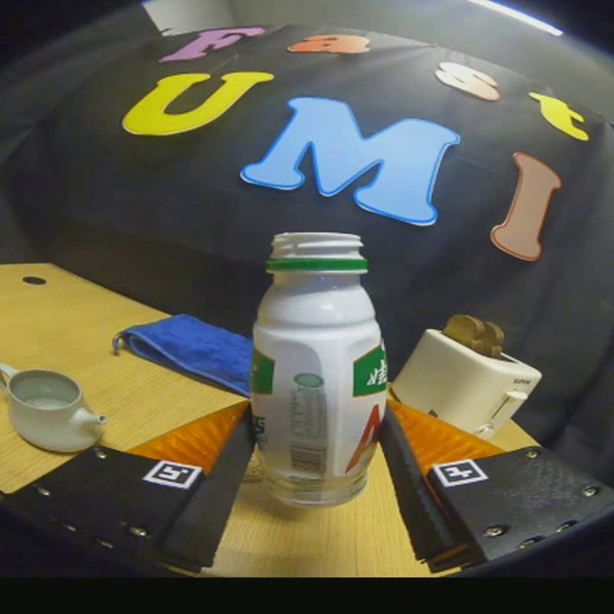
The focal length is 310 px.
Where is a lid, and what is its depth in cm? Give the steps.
Pixel: (323, 252)
Opposite edges: (272, 251), (359, 252)
Span in pixels = sqrt((359 - 272)**2 + (252 - 251)**2) = 87 px
Physical span ~ 3.2 cm
Distance from the camera = focal length * physical span / span in pixels = 310 * 3.2 / 87 = 11.4 cm
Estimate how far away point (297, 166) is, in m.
0.535
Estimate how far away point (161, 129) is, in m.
0.546
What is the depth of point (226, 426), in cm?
11.9
